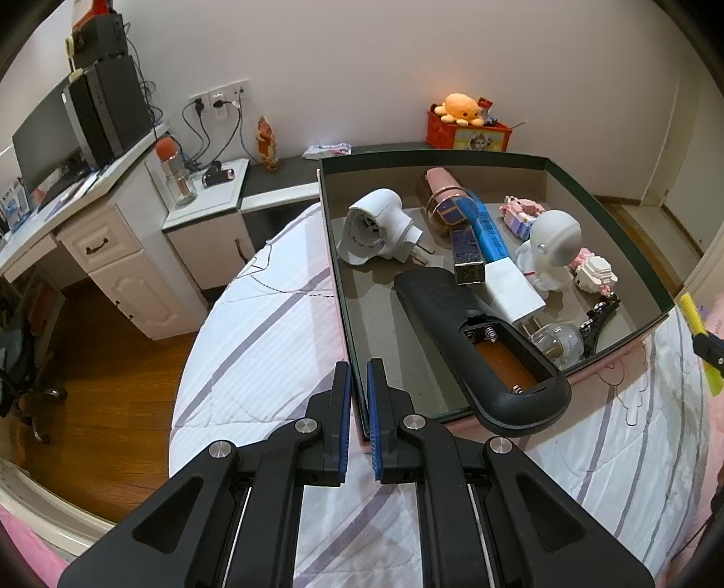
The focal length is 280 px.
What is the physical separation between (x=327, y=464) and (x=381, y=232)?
16.4cm

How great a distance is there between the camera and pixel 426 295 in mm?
168

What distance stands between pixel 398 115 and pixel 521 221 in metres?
1.073

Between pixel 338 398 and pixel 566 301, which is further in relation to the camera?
pixel 566 301

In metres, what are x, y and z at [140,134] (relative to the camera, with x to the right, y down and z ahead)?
(-0.782, -0.574, 0.636)

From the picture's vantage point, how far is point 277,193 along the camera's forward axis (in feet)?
2.912

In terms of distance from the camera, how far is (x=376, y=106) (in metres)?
0.987

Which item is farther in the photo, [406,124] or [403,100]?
[406,124]

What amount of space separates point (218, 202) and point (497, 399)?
38.36 inches

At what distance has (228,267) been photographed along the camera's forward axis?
1.000m

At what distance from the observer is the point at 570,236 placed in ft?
0.524

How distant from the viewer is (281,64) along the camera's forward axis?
760 mm

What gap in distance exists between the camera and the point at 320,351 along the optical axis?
0.597 feet

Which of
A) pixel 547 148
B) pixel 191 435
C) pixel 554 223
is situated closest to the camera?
pixel 191 435

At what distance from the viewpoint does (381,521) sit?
0.376 feet

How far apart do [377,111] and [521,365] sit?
1211 mm

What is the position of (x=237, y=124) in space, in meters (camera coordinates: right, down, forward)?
(-0.496, -0.687, 0.897)

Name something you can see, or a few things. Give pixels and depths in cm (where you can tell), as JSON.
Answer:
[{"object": "black remote", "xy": [476, 345], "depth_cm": 12.3}, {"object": "monitor", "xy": [46, 142]}, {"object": "blue pen", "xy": [487, 231], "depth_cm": 23.0}, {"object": "white plug adapter", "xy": [376, 227], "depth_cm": 20.2}]
